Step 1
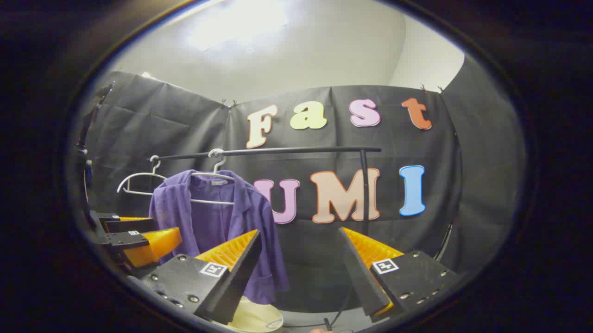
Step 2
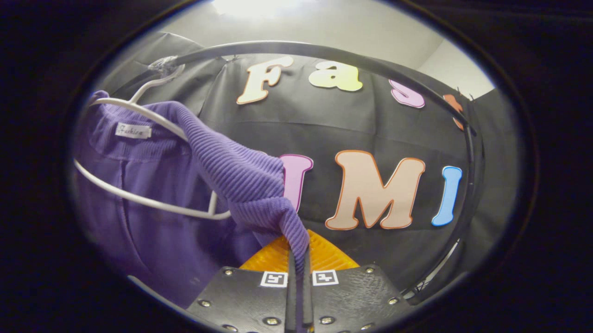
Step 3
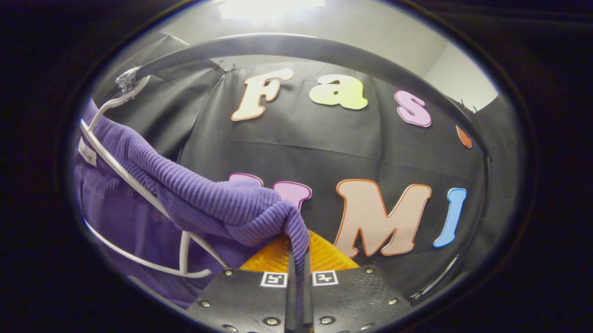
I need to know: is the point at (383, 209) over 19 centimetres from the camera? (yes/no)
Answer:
Yes.
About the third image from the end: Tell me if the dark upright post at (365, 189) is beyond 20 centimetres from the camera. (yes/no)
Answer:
Yes.
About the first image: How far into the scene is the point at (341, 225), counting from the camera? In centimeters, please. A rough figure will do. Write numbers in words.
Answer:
Seventy centimetres.
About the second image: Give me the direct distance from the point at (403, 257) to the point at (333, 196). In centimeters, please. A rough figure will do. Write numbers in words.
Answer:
Forty-seven centimetres.
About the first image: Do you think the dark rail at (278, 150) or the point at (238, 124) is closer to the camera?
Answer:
The dark rail at (278, 150).
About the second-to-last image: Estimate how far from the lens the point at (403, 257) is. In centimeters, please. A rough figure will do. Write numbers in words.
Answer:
Forty centimetres.
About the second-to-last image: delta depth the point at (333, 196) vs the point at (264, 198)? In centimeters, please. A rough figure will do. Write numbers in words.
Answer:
Thirty-six centimetres.
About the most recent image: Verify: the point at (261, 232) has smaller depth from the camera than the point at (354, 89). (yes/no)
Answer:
Yes.
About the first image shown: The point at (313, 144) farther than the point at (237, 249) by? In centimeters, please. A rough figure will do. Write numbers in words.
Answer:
Seventy-three centimetres.
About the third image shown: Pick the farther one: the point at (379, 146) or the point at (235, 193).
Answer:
The point at (379, 146).
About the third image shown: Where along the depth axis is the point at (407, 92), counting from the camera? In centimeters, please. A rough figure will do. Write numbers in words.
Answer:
Forty-nine centimetres.
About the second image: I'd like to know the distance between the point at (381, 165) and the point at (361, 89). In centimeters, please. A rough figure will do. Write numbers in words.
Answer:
Thirty-eight centimetres.
